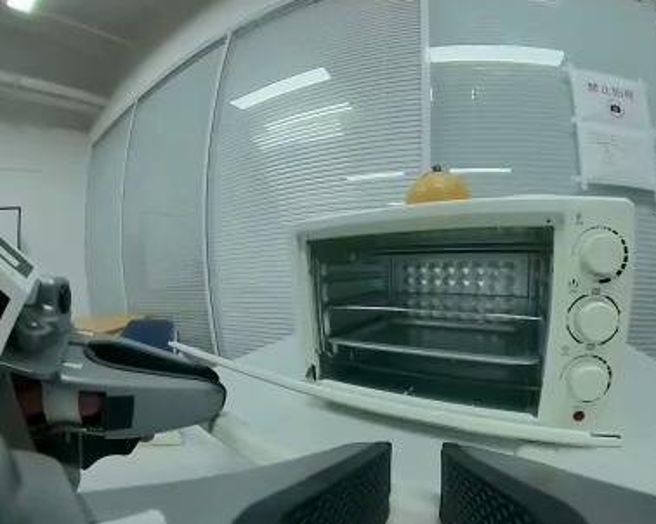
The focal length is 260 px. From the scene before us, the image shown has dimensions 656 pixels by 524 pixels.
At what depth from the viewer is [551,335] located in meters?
0.18

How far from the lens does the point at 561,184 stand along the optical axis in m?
0.63

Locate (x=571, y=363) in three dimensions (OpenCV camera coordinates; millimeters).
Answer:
(223, 88, 159)

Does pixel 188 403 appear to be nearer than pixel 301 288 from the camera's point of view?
Yes

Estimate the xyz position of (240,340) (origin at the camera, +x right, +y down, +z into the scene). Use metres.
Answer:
(-0.440, 0.366, 1.280)

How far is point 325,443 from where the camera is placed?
26.6cm

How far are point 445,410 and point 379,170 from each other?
0.85 metres

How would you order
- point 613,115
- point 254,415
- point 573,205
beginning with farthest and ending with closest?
point 613,115, point 254,415, point 573,205

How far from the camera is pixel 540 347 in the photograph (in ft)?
0.69

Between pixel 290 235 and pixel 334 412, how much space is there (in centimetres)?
26.0

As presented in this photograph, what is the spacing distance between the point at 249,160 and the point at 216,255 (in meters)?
0.47

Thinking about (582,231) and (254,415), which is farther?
(254,415)

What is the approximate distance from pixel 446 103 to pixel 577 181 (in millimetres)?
523

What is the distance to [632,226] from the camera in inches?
5.18

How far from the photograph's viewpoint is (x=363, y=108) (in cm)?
97.3

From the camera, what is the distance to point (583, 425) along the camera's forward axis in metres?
0.14

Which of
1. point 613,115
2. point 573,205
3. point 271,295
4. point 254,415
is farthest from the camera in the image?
point 271,295

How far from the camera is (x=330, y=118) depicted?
3.408 ft

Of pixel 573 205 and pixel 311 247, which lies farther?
pixel 311 247

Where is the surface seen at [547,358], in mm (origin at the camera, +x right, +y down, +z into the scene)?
(209, 88, 180)

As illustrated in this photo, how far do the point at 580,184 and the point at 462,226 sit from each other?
0.77m

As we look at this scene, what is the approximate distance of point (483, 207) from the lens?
0.23 metres

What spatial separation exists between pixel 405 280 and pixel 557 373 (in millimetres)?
376
